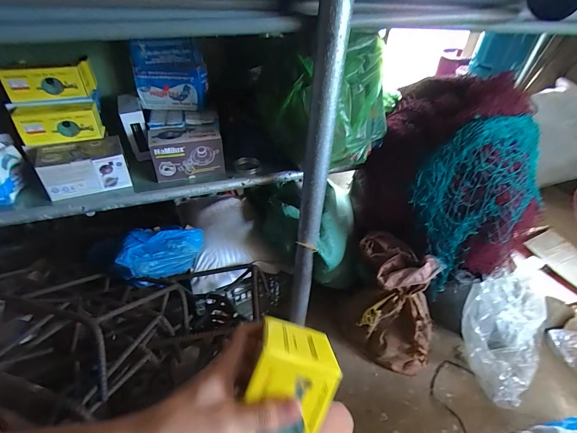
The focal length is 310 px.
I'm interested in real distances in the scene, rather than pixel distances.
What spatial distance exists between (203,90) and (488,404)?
4.341 ft

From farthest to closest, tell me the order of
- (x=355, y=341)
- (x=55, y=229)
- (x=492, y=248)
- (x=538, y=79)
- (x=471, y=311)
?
1. (x=538, y=79)
2. (x=55, y=229)
3. (x=355, y=341)
4. (x=471, y=311)
5. (x=492, y=248)

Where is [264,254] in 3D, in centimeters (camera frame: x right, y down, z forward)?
(-8.2, 12.8, 103.8)

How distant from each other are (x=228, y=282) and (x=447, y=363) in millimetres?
848

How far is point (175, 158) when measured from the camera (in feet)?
2.452

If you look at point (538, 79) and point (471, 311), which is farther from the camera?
point (538, 79)

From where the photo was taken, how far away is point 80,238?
126.0cm

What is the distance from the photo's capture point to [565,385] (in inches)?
43.37

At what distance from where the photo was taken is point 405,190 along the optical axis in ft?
3.193

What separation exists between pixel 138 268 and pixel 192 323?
207 mm

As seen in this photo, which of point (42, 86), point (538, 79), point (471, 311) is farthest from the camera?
point (538, 79)

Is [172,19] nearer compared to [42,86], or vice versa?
[172,19]

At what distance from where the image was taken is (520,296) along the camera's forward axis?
1051 millimetres

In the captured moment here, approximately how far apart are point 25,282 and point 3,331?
141 mm

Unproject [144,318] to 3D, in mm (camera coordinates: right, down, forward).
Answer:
(-355, 252, 760)

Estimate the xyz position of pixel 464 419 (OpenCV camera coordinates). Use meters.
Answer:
(0.562, 0.647, 0.982)

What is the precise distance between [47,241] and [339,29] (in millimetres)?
1326

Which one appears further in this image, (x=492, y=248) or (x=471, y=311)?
(x=471, y=311)

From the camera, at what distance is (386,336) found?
43.01 inches

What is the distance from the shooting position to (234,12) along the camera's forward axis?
0.571 meters

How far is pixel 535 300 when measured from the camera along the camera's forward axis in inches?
42.50

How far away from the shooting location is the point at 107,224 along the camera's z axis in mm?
1264

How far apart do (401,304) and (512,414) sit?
0.494m
